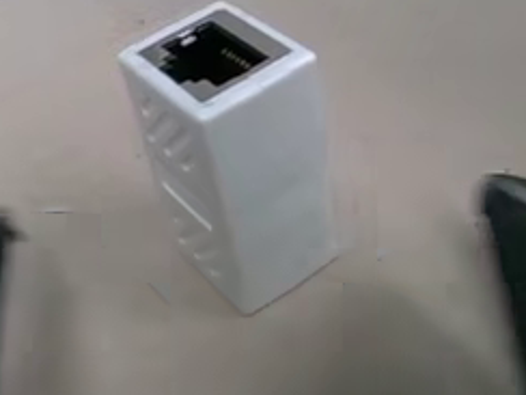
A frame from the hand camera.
Question: The white coupler at (225, 147) width? Measure in cm.
Answer: 2.3

Question: I'm curious how long the white coupler at (225, 147) is. Measure in cm.
Answer: 3.6

